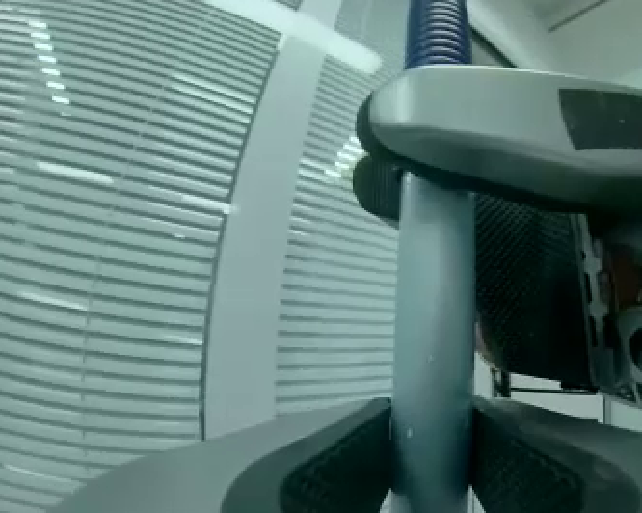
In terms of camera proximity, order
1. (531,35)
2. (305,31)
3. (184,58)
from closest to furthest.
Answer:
(184,58) → (305,31) → (531,35)

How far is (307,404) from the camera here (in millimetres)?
421

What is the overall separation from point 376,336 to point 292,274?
177 millimetres

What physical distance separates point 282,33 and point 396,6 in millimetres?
491

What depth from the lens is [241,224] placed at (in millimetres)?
445

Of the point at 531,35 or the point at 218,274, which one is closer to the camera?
the point at 218,274

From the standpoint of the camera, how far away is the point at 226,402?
382 millimetres

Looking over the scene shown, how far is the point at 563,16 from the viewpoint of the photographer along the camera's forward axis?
4.845 feet

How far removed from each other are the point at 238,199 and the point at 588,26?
115.13 inches

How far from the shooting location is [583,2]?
1286 millimetres

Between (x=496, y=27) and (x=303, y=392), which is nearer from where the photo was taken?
(x=303, y=392)

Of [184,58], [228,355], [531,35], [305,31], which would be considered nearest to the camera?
[228,355]

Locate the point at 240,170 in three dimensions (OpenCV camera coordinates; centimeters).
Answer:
(-12.9, -13.1, 46.2)

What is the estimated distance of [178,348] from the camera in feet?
1.248

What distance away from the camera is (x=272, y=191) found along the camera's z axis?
47.3 centimetres

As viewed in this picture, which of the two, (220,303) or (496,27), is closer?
(220,303)

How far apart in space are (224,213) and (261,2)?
0.496m

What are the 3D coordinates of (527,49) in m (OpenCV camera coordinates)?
(1.088, -1.236, 1.174)

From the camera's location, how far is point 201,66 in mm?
473

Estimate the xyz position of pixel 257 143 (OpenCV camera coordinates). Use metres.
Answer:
(-0.110, -0.182, 0.481)

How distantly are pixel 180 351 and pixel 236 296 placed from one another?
0.103 m

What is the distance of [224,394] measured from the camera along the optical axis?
0.383 metres

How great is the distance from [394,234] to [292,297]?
0.761ft
